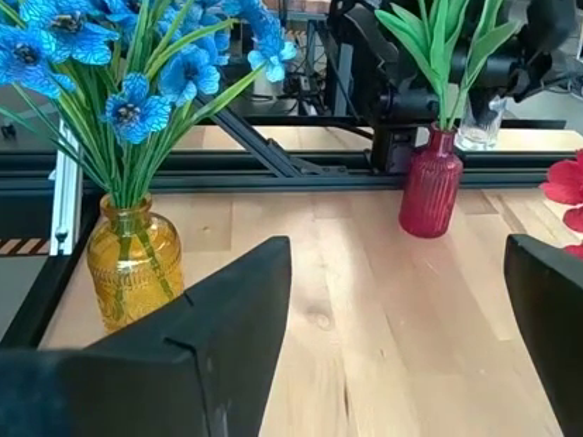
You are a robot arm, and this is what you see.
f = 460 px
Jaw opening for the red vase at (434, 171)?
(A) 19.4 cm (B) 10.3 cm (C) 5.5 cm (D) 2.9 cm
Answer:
(C)
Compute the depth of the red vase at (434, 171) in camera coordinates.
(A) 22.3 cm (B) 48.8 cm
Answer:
(B)
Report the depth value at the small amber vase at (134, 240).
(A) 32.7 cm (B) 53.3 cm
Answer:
(A)
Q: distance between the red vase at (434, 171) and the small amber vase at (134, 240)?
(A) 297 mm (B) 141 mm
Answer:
(A)
